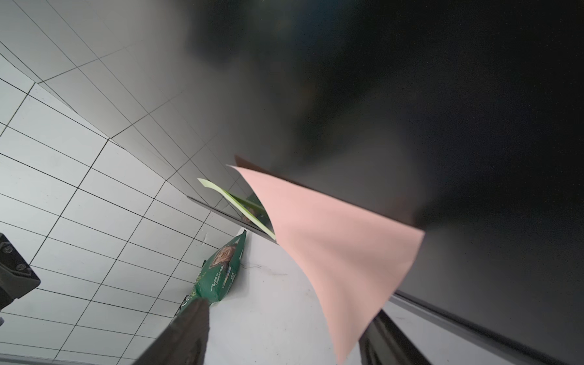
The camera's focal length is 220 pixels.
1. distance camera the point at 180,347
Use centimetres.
6.4 centimetres
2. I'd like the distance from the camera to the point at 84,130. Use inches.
21.4 inches
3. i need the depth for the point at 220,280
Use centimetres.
54.4 centimetres
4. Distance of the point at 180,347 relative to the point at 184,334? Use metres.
0.004 metres
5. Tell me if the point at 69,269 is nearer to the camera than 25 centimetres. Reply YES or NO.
NO
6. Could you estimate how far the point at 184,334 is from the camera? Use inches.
2.7 inches
